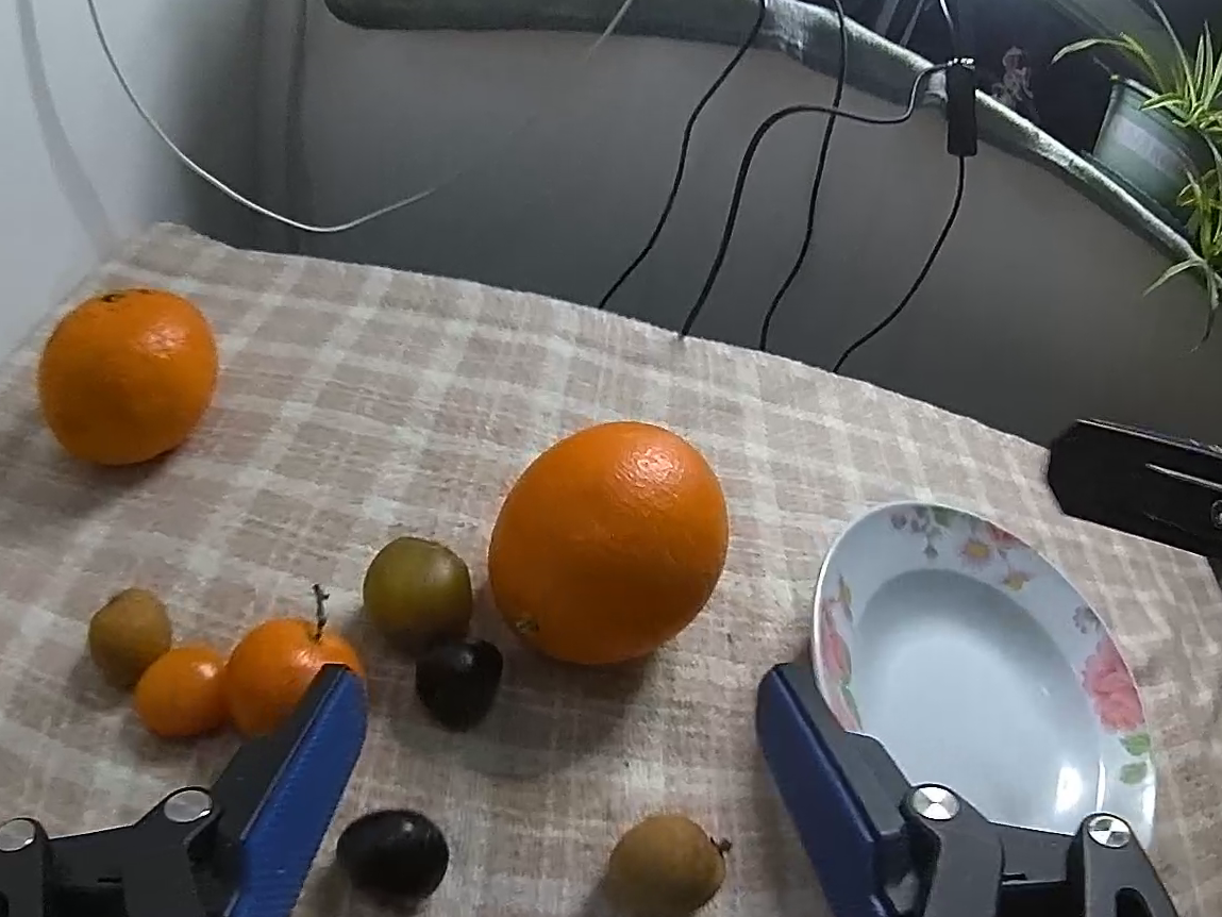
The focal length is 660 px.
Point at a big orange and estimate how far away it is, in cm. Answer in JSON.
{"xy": [606, 544], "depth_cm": 16.2}
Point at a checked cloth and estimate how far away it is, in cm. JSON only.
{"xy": [385, 431], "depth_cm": 24.6}
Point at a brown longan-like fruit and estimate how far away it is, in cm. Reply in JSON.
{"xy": [667, 869], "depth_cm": 13.5}
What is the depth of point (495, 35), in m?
0.350
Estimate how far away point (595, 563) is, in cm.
16.2
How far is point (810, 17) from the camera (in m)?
0.318
